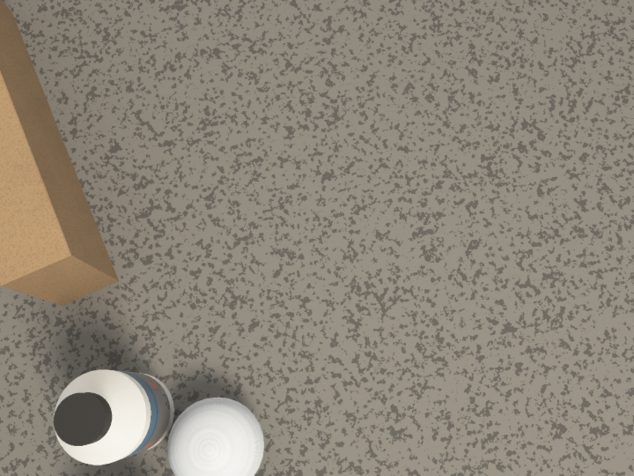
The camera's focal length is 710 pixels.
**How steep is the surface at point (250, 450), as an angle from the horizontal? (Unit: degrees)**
~53 deg

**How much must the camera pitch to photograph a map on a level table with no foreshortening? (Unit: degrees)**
~12 deg

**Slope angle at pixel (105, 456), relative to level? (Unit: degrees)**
~58 deg

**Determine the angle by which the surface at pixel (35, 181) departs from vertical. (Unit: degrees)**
~89 deg

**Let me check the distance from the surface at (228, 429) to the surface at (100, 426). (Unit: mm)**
~93 mm

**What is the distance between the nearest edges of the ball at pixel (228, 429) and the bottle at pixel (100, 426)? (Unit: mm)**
~7 mm

